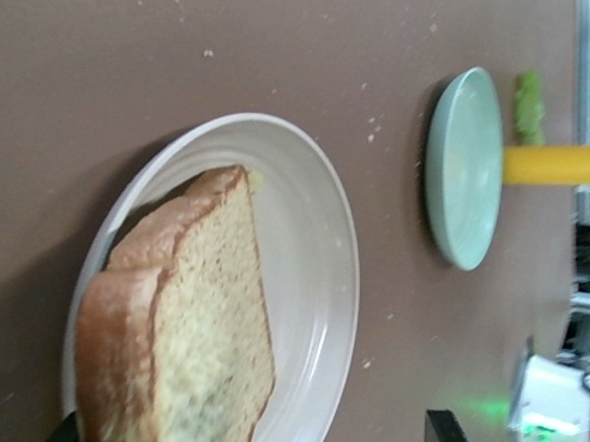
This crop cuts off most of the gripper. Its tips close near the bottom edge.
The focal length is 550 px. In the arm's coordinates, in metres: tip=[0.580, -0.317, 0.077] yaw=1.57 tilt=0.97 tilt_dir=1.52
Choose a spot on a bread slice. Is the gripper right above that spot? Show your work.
Bread slice: pixel (182, 352)
Going straight down, the gripper lands at: (206, 401)
Offset right in the picture ≈ -0.012 m
Offset up in the picture ≈ 0.022 m
Picture right, in the arm's axes = (cos(yaw), sin(yaw)) = (cos(1.57), sin(1.57)) = (0.001, 1.000)
Picture up, in the arm's axes = (-sin(yaw), cos(yaw)) = (-1.000, 0.001)
Move = offset right × picture right + offset up × picture up = -0.012 × (0.001, 1.000) + 0.022 × (-1.000, 0.001) = (-0.022, -0.012) m
Target = tip + move = (0.580, -0.317) + (-0.022, -0.012) = (0.558, -0.329) m
Distance to move = √((-0.022)² + (-0.012)²) = 0.025 m
Lined up (within 0.02 m)? 0.025 ≥ 0.02, so no
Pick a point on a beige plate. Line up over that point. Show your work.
Beige plate: pixel (315, 225)
Going straight down, the gripper lands at: (206, 401)
Offset right in the picture ≈ 0.140 m
Offset up in the picture ≈ 0.037 m
Picture right, in the arm's axes = (cos(yaw), sin(yaw)) = (cos(1.57), sin(1.57)) = (0.001, 1.000)
Picture up, in the arm's axes = (-sin(yaw), cos(yaw)) = (-1.000, 0.001)
Move = offset right × picture right + offset up × picture up = 0.140 × (0.001, 1.000) + 0.037 × (-1.000, 0.001) = (-0.037, 0.140) m
Target = tip + move = (0.580, -0.317) + (-0.037, 0.140) = (0.543, -0.177) m
Distance to move = √((-0.037)² + 0.140²) = 0.145 m
Lined up before the move (within 0.02 m)? 0.145 ≥ 0.02, so no
